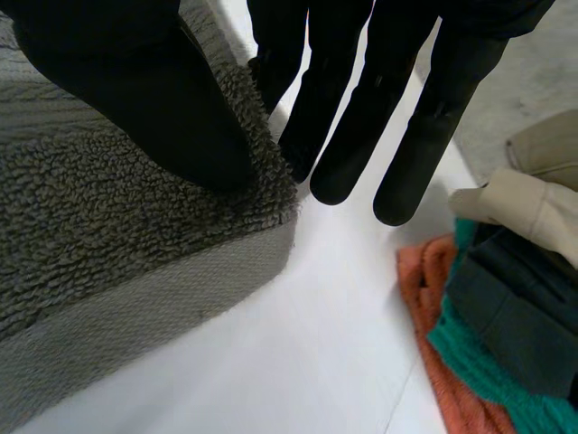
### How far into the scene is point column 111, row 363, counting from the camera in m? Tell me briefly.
Around 0.139 m.

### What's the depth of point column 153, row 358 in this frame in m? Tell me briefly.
0.151 m or so.

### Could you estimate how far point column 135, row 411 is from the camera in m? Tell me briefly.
Around 0.139 m.

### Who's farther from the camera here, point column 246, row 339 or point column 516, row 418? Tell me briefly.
Point column 516, row 418 is deeper.

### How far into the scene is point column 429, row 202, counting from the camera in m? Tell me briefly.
Approximately 0.428 m.

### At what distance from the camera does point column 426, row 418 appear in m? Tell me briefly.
0.272 m from the camera.

